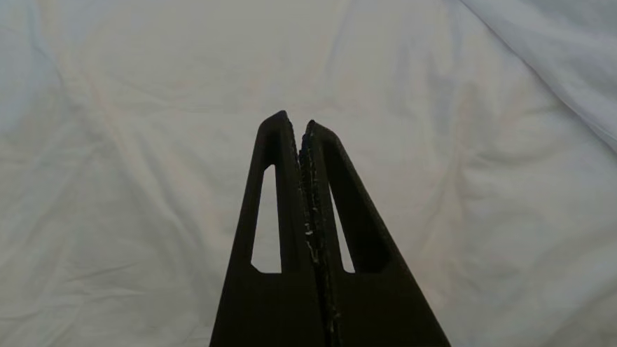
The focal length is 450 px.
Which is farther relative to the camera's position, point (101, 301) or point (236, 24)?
point (236, 24)

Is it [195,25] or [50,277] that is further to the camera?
[195,25]

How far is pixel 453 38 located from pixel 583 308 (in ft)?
0.681

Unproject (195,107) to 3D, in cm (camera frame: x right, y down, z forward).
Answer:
(-8.4, -4.8, 32.3)

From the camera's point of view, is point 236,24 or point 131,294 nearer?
point 131,294

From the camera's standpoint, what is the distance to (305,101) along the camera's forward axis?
1.063ft

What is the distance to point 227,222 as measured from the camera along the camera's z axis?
0.315 m

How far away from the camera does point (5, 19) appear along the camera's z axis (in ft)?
1.131

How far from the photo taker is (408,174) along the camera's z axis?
314mm

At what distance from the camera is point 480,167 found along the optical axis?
32.0 centimetres

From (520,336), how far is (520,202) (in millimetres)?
94

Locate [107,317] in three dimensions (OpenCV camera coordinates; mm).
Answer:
(-141, 101, 307)

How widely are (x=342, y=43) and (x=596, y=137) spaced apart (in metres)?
0.184

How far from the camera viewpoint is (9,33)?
0.339 m

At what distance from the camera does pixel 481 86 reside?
1.055 ft

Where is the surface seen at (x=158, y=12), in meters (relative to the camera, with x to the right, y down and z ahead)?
(-0.123, -0.131, 0.353)

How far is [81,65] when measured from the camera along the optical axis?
1.074 feet

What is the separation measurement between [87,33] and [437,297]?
33.1 centimetres

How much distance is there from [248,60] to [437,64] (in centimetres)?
13.8

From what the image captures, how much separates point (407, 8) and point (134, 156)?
0.787ft

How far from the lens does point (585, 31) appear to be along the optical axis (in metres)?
0.313
